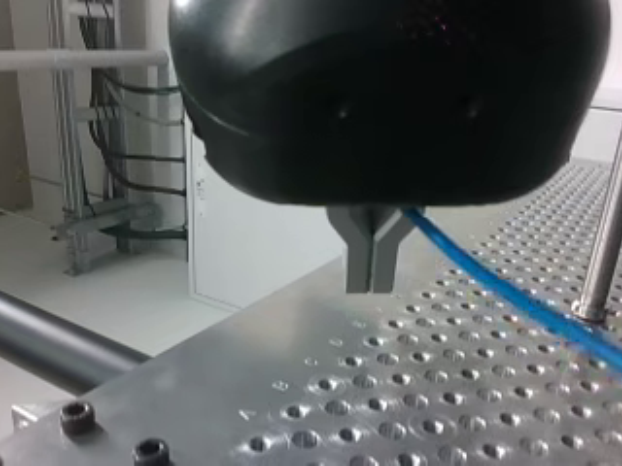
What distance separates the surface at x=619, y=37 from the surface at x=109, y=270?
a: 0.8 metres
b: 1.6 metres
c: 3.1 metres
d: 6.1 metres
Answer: b
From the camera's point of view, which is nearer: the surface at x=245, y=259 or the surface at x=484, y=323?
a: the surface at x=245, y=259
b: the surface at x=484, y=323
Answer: b
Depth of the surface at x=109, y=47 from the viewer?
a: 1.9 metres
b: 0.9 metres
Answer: a
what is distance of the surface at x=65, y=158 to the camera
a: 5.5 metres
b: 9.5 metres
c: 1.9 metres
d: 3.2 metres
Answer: c
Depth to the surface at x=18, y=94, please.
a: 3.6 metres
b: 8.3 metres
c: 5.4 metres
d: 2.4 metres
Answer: d
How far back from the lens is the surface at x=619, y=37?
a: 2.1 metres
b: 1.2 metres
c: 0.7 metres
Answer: b
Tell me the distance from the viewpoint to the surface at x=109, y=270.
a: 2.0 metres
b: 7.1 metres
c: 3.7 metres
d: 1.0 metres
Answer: a
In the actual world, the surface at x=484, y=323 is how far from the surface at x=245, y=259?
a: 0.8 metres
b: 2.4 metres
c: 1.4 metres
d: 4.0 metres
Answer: c
